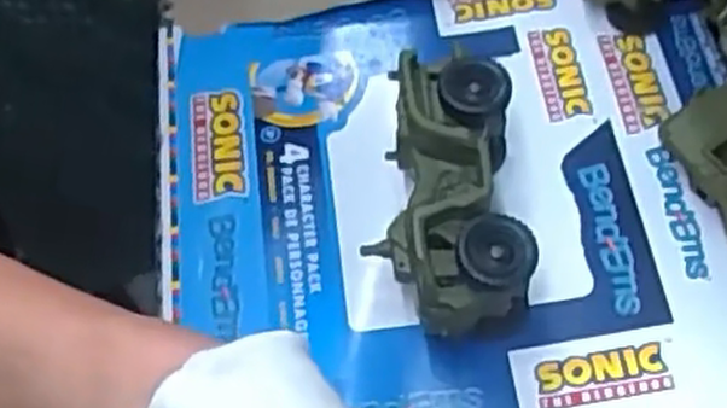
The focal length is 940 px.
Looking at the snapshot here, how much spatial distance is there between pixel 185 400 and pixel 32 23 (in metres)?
0.51

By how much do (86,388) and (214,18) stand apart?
0.48 metres

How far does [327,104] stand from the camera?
667 millimetres

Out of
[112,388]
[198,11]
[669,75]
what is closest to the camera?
[112,388]

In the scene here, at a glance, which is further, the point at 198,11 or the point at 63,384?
the point at 198,11

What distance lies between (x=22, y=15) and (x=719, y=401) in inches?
21.95

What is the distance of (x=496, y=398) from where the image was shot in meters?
0.55

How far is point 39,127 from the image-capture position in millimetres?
825

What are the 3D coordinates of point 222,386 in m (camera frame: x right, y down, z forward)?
(-0.044, 0.058, 0.307)

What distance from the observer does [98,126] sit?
0.84m

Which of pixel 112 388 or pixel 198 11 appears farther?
pixel 198 11

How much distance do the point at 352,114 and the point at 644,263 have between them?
223 mm

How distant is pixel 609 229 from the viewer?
1.945 feet

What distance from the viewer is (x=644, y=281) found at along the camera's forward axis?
1.885 feet

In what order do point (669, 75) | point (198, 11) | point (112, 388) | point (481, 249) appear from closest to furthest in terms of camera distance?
point (112, 388) → point (481, 249) → point (669, 75) → point (198, 11)

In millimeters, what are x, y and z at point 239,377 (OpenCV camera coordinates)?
(-39, 56, 309)

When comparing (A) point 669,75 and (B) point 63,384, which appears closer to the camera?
(B) point 63,384

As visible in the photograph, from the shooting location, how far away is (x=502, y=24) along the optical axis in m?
0.69

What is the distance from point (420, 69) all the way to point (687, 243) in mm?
202

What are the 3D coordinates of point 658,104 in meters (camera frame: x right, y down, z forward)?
(0.205, -0.069, 0.639)

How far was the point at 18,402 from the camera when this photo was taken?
1.115ft

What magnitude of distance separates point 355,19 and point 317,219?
173mm

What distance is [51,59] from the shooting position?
30.39 inches
